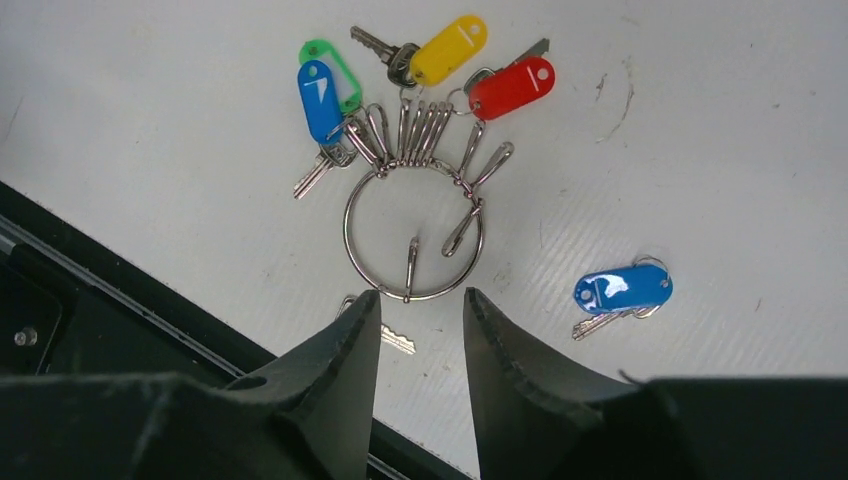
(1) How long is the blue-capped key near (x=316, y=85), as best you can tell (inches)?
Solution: 1.9 in
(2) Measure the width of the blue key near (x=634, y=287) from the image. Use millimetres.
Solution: 22 mm
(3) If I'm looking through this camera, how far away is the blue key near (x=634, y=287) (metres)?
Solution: 0.225 m
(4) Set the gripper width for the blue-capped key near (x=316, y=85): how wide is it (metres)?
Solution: 0.021 m
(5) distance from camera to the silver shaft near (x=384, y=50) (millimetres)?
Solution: 250 mm
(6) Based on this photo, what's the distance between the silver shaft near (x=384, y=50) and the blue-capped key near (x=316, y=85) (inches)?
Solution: 1.7 in
